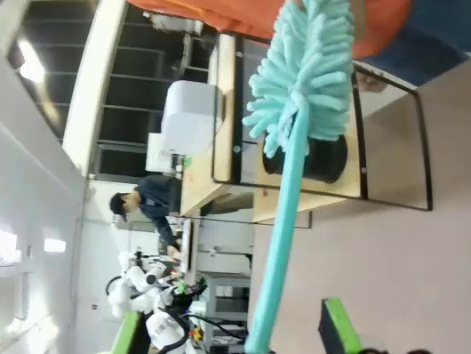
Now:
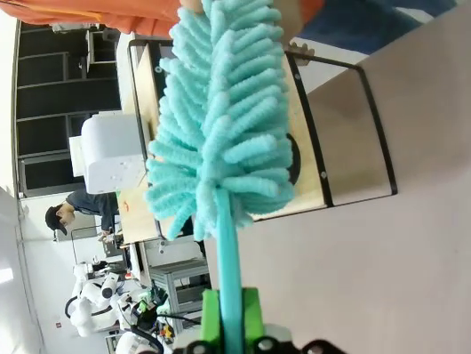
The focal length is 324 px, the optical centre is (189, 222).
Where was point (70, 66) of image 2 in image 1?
[164, 66]
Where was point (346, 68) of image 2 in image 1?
[404, 93]
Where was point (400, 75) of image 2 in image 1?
[447, 103]
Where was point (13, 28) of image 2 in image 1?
[116, 17]
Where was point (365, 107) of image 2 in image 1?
[416, 129]
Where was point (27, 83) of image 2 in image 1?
[120, 72]
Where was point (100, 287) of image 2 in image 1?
[145, 273]
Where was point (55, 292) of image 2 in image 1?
[101, 275]
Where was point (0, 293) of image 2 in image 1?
[47, 261]
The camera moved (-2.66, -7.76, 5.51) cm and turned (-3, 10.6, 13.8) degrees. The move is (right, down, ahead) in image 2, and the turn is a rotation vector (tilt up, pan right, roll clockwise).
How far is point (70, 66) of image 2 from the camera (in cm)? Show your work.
In image 1: (164, 66)
Lens distortion: too large to triangulate
Depth by eye ≈ 555.3 cm
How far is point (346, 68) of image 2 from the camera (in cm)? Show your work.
In image 1: (404, 93)
Lens distortion: too large to triangulate
Depth by eye ≈ 44.3 cm
